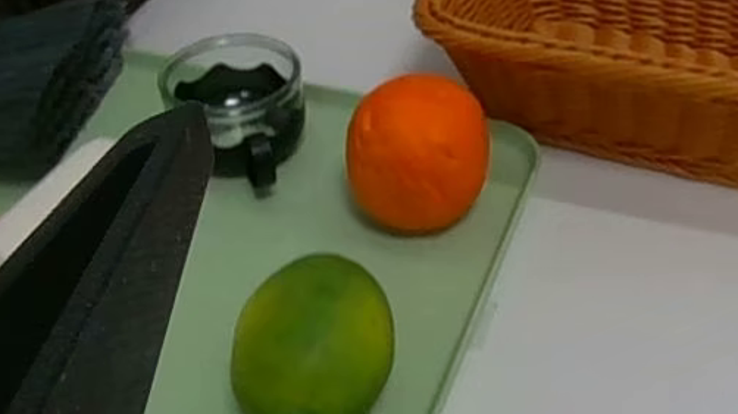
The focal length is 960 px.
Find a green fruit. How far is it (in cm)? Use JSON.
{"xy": [313, 333], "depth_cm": 36.4}
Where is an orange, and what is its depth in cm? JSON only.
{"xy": [418, 125], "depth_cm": 45.3}
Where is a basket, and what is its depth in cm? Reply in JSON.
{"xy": [706, 40], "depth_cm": 63.0}
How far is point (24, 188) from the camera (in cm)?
50.9
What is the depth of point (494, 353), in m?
0.440
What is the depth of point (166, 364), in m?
0.423
